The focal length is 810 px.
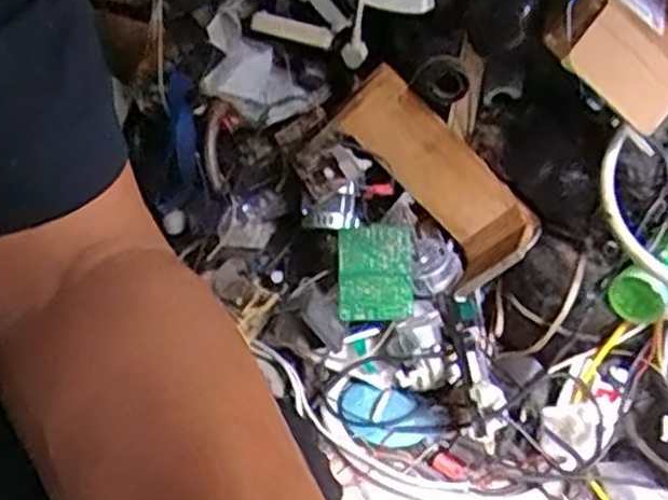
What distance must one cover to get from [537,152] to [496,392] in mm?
313

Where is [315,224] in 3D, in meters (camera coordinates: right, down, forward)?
(-0.025, -0.035, 1.106)

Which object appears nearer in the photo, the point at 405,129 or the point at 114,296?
the point at 114,296

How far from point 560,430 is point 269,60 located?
603 mm

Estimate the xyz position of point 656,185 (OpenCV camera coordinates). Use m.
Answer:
(0.390, -0.078, 0.991)

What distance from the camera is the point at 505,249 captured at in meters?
1.097

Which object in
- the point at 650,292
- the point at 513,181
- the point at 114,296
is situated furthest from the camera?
the point at 513,181

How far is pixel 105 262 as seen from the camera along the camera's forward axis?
31.8cm

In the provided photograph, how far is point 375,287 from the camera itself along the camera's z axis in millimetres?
1043

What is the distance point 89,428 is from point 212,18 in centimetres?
86.9

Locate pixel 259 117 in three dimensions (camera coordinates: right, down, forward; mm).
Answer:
(-103, -182, 1107)

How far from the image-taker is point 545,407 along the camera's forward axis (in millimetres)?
1040

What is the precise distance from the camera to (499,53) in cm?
104.1

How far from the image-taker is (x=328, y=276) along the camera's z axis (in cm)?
107.0

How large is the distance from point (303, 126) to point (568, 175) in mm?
359

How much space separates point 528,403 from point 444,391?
0.113m

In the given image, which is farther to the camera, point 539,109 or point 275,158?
point 275,158

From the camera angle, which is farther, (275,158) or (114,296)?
(275,158)

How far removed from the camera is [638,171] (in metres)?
1.003

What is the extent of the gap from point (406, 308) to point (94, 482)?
31.72 inches

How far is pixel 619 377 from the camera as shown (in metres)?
1.059

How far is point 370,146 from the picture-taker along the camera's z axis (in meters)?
1.117

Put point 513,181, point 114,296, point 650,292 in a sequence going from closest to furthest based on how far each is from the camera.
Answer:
1. point 114,296
2. point 650,292
3. point 513,181
